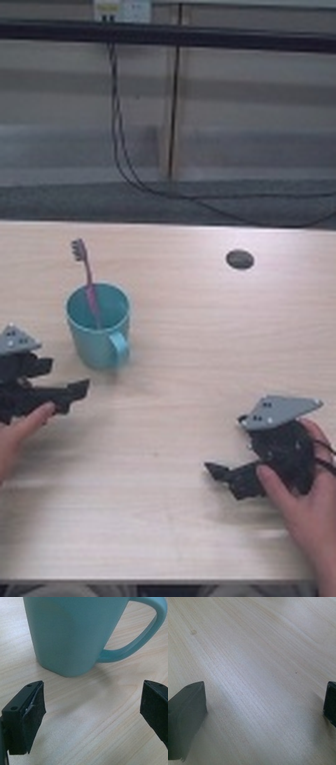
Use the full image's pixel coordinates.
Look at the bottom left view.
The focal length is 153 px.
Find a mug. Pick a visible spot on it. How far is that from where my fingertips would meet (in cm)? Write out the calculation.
Where the fingertips would meet: at (91, 691), depth ≈ 11.4 cm
Mug: at (76, 632), depth ≈ 11.1 cm
Forward = object depth - fingertip depth = 11.1 - 11.4 = -0.3 cm
Right of the fingertips ≈ -1.1 cm
Down from the fingertips ≈ -4.3 cm
Straight-line distance = √(forward² + right² + down²) = √((-0.3)² + (-1.1)² + (-4.3)²) = 4.4 cm
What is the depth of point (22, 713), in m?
0.07
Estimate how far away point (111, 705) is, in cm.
15.4
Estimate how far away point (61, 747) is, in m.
0.12
